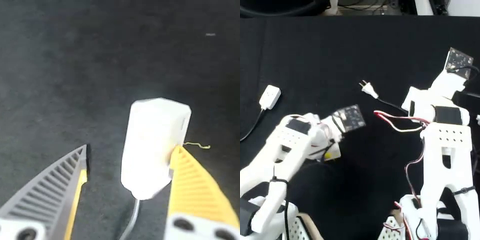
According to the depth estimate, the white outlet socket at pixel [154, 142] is 0.125 meters from the camera.
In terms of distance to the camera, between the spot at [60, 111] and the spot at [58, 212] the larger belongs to the spot at [60, 111].
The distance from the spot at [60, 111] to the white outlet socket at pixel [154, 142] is 0.082 meters.
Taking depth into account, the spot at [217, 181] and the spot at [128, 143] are 0.067 meters apart.
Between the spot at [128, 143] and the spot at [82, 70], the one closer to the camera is the spot at [128, 143].
